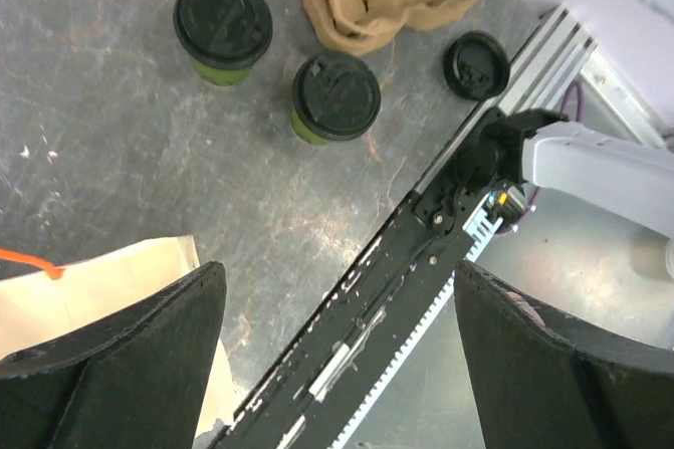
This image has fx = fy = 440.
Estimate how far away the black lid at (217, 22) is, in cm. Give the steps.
Physical span ≈ 8.6 cm
Edge pixels: (175, 22), (271, 22)
Span in the image = 271 - 175 = 96 px
Depth = focal length · physical span / span in the image = 440 · 8.6 / 96 = 39.4 cm
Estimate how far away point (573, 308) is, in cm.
63.8
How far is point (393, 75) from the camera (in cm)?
57.3
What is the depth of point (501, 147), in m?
0.472
